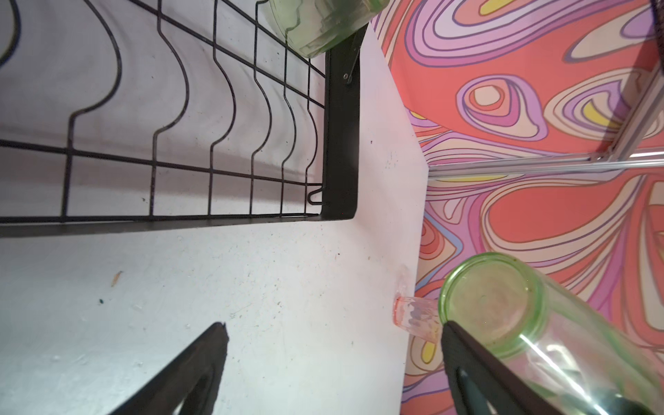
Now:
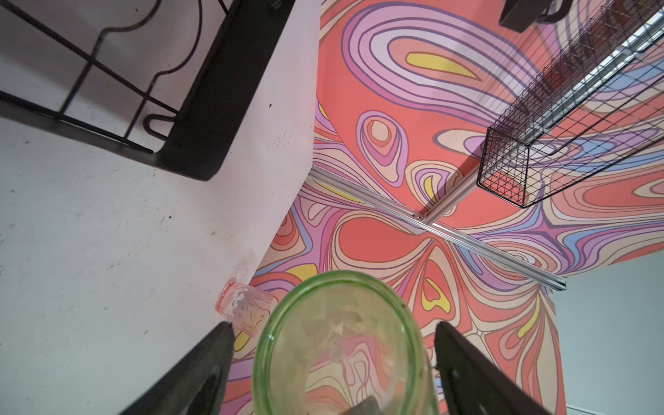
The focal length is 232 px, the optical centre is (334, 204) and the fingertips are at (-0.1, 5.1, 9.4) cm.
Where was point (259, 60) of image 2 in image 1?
[353, 118]
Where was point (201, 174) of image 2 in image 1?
[347, 215]
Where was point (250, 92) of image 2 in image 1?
[356, 143]
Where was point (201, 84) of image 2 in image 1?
[327, 159]
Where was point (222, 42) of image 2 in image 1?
[328, 126]
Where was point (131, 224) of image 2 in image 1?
[321, 265]
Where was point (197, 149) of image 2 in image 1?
[340, 200]
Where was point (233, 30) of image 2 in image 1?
[331, 114]
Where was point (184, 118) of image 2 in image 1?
[326, 185]
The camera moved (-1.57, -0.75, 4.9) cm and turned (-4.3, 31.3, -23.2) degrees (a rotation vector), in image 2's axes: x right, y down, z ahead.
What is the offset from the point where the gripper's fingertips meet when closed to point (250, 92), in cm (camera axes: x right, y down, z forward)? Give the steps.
Same point in image 1: (356, 143)
Lens distortion: small, but non-square pixels can throw off triangulation
Depth by eye: about 19.2 cm
Right of the camera: about -7.0 cm
Down from the camera: about -8.6 cm
Offset = (right, down, depth) - fingertips = (-7.0, -8.6, 19.2) - (-0.1, 5.1, 9.4) = (-6.9, -13.7, 9.8) cm
Between the fingers? no
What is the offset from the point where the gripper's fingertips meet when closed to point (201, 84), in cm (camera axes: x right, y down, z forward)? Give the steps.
Same point in image 1: (327, 159)
Lens distortion: small, but non-square pixels can throw off triangulation
Depth by eye: about 19.3 cm
Right of the camera: about -11.1 cm
Down from the camera: about -9.4 cm
Offset = (right, down, depth) - fingertips = (-11.1, -9.4, 19.3) - (-0.1, 5.1, 9.4) = (-11.0, -14.5, 9.9) cm
Between the fingers? no
